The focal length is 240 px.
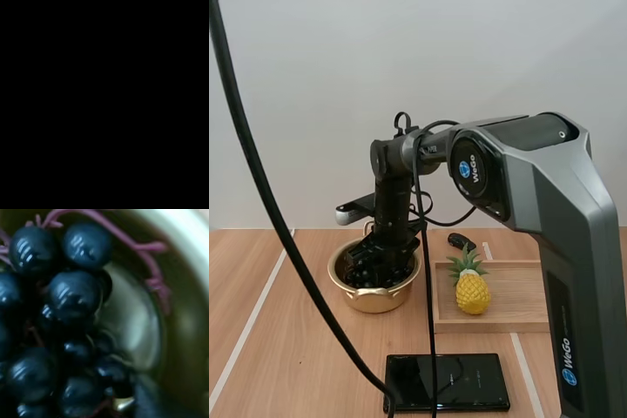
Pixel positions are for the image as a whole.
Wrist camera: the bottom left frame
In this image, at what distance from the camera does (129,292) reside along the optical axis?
0.143 meters

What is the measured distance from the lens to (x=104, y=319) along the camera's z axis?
0.481 ft

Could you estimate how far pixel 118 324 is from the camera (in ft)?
0.481

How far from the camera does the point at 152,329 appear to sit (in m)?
0.144

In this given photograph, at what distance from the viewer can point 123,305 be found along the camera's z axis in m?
0.145

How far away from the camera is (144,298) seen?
0.467 ft

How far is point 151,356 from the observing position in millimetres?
148
